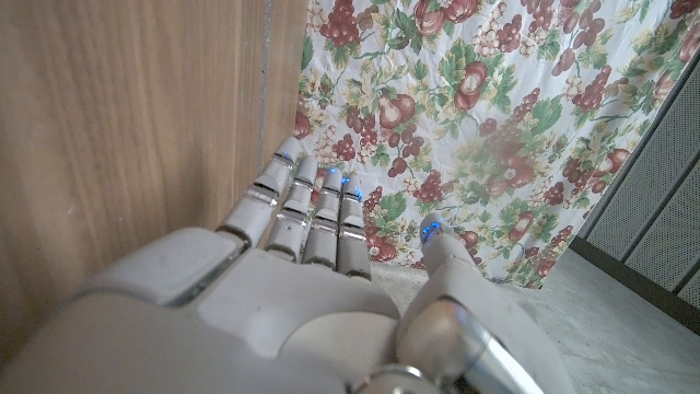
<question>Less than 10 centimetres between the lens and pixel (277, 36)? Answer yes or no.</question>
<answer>No</answer>
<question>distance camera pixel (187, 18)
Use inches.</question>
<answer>6.0 inches</answer>
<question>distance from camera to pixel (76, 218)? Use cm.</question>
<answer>10.6 centimetres</answer>
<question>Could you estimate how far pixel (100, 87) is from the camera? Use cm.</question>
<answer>10.6 centimetres</answer>
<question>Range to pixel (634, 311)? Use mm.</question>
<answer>944 millimetres</answer>
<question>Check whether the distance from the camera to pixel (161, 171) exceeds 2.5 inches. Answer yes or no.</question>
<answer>Yes</answer>
